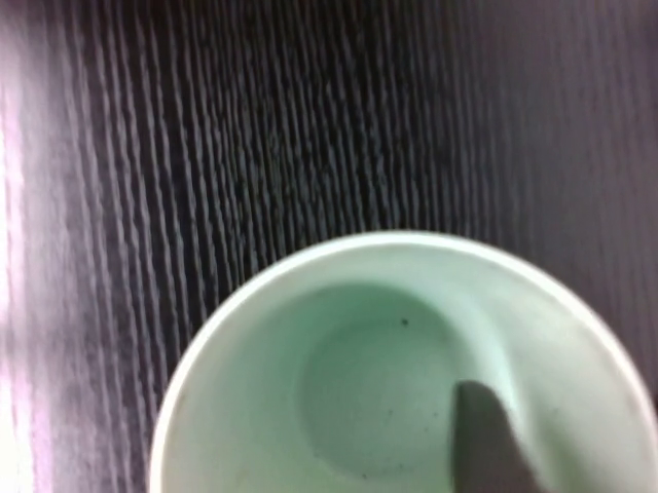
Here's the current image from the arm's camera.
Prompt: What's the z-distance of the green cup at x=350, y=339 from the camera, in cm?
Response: 18.7

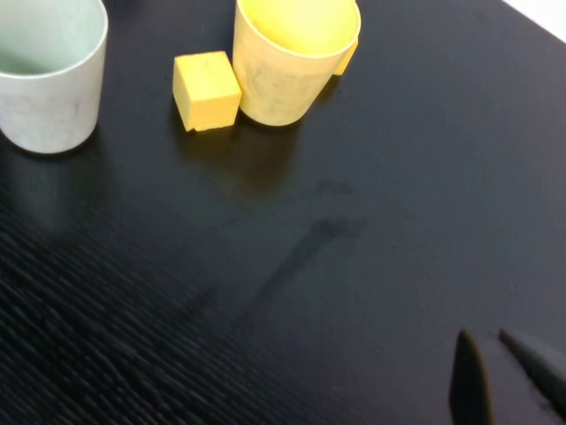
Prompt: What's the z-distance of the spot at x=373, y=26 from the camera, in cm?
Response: 47.4

